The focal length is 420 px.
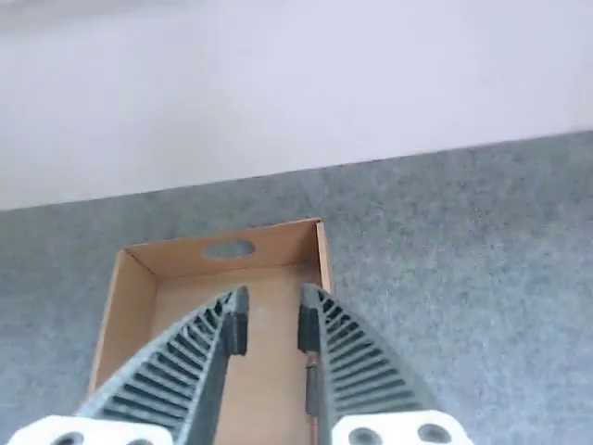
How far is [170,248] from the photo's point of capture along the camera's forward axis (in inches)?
15.22

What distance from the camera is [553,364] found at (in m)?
0.319

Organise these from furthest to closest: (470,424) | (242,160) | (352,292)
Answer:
(242,160), (352,292), (470,424)

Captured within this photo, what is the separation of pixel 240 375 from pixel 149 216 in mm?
228

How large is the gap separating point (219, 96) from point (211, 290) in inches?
7.34

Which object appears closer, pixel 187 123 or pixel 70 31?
pixel 70 31

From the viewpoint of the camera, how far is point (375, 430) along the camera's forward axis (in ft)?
0.242

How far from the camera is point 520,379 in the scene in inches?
12.53

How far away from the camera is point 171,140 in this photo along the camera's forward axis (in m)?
0.429

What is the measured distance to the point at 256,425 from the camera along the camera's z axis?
13.60 inches

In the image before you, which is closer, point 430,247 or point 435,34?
point 435,34

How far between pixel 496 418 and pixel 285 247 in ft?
0.705

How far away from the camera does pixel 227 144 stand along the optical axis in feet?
1.421

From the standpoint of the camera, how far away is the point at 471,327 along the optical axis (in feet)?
1.134

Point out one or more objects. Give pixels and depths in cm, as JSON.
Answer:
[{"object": "box", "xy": [139, 278], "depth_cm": 39.7}]

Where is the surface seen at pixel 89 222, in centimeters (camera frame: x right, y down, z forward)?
(-26.1, 0.1, 51.3)

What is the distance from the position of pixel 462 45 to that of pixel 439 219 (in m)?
0.154

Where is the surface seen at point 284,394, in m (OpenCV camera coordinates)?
(-0.016, 0.145, 0.353)
